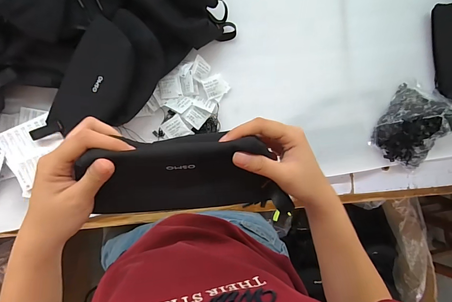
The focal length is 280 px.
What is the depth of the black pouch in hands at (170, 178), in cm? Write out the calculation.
Endpoints: (75, 180), (271, 180)
True span ≈ 19.4 cm
Apparent span = 271 − 75 = 196 px
Depth = focal length × true span / apparent span = 280 × 19.4 / 196 = 27.7 cm
